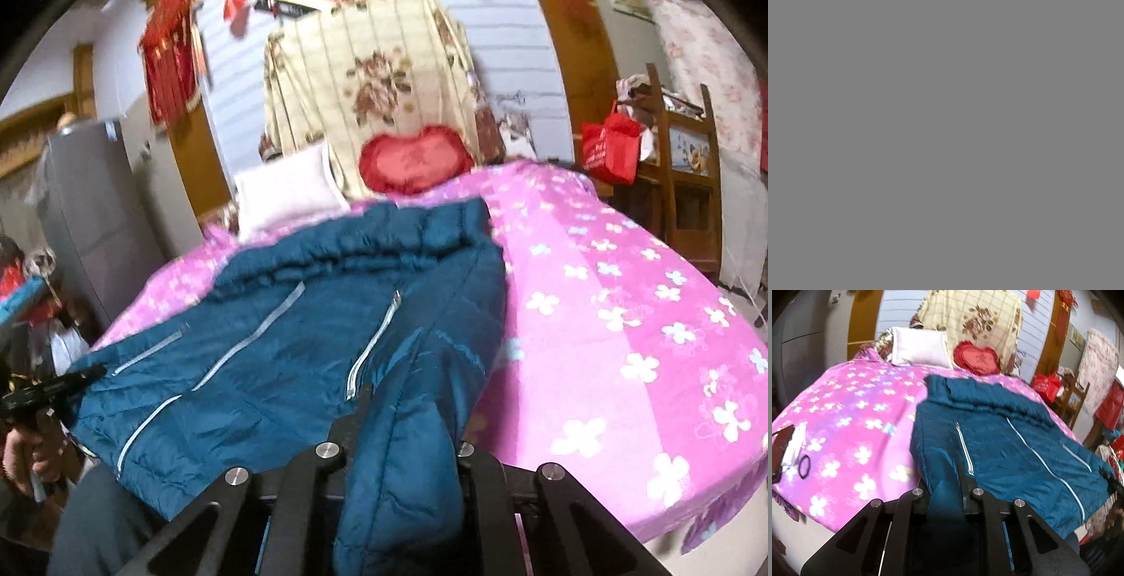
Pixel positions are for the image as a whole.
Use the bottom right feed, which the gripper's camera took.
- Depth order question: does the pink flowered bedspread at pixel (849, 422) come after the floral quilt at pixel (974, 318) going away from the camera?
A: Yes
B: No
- B
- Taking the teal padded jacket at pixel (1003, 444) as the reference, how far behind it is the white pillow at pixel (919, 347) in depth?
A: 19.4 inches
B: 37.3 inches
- A
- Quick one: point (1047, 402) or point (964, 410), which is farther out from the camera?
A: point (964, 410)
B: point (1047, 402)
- B
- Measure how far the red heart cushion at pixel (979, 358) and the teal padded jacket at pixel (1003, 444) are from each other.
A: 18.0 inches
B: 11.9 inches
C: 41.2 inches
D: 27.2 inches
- C
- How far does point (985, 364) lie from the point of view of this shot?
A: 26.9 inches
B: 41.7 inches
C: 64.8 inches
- B
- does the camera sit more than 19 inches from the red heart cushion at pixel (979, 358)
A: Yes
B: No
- A
